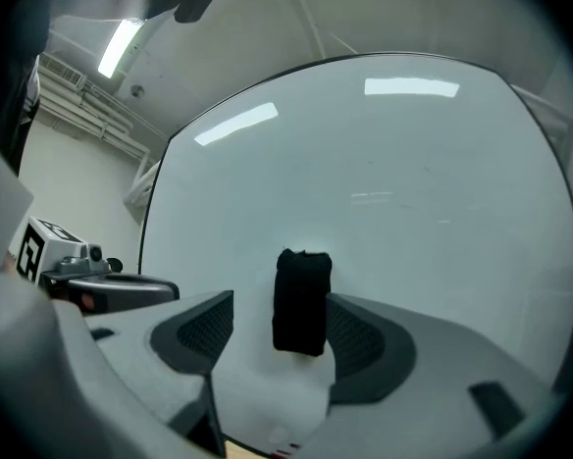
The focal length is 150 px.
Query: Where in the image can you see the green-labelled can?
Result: I can't see the green-labelled can here.
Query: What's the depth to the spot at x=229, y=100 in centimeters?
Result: 35.0 cm from the camera.
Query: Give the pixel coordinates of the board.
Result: x=414, y=187
